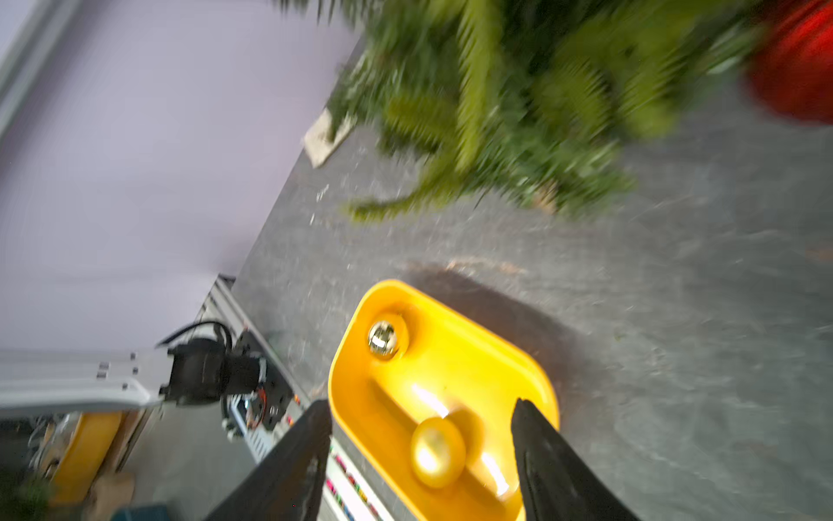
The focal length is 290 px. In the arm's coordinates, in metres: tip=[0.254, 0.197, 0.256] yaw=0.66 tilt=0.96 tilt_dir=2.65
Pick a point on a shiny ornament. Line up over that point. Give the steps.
Shiny ornament: pixel (382, 335)
Going straight down, the gripper lands at: (543, 395)
Gap right in the picture ≈ -0.171 m
Gap up in the picture ≈ 0.059 m
Picture right, in the arm's axes = (cos(yaw), sin(yaw)) = (cos(0.66), sin(0.66)) = (0.790, 0.613)
Picture up, in the arm's axes = (-sin(yaw), cos(yaw)) = (-0.613, 0.790)
Move = gap right × picture right + gap up × picture up = -0.171 × (0.790, 0.613) + 0.059 × (-0.613, 0.790) = (-0.171, -0.058) m
New position = tip + move = (0.254, 0.197) + (-0.171, -0.058) = (0.083, 0.139) m
Length of the move = √((-0.171)² + (-0.058)²) = 0.181 m
Already lined up (within 0.02 m)? 0.181 ≥ 0.02, so no
